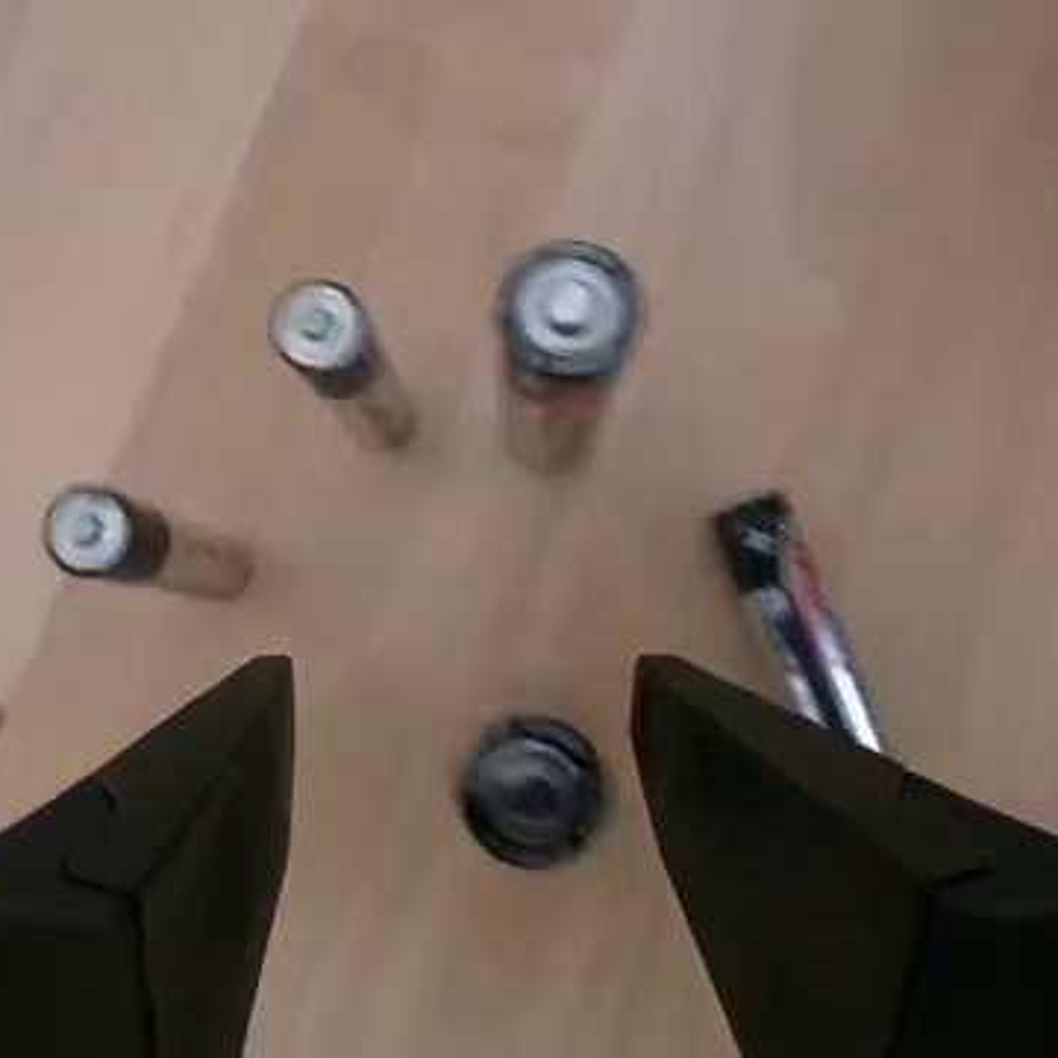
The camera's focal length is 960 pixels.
How wide is the upright battery from the gripper's point of view?
a) 0.014 meters
b) 0.026 meters
=> a
